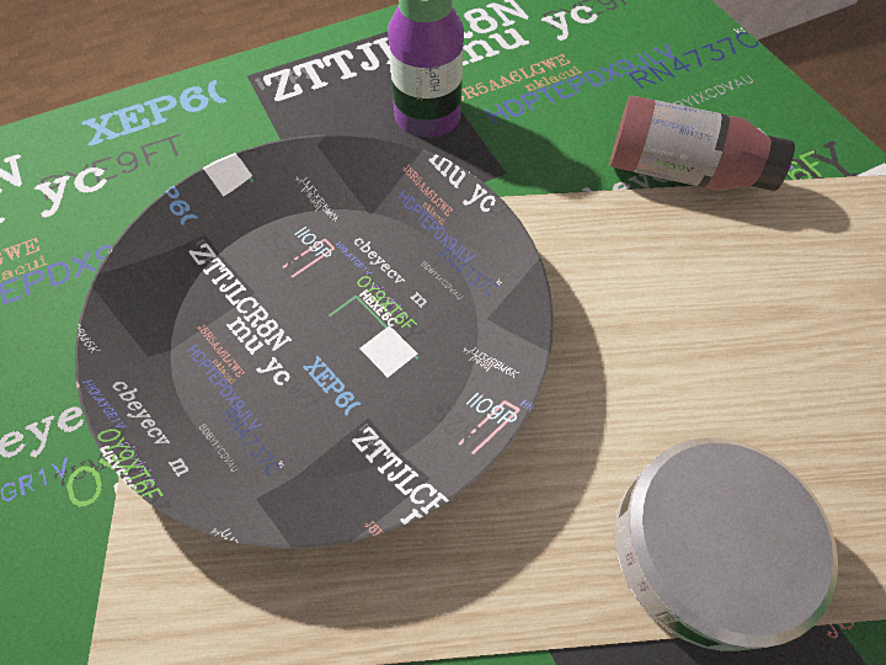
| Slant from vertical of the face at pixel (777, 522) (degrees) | 90 |
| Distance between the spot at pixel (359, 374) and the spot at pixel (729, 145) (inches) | 9.6 |
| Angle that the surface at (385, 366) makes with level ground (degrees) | 0 |
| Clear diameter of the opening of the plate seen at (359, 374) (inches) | 9.2 |
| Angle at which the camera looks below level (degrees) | 61 |
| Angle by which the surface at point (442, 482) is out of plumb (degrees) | 55 |
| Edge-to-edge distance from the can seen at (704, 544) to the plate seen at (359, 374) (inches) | 2.2 |
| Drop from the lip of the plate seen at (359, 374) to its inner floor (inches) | 1.0 |
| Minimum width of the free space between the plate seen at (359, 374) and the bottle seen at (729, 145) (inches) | 3.2 |
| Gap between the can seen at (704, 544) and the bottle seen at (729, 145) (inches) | 6.5 |
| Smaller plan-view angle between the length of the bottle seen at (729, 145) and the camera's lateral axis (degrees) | 17 |
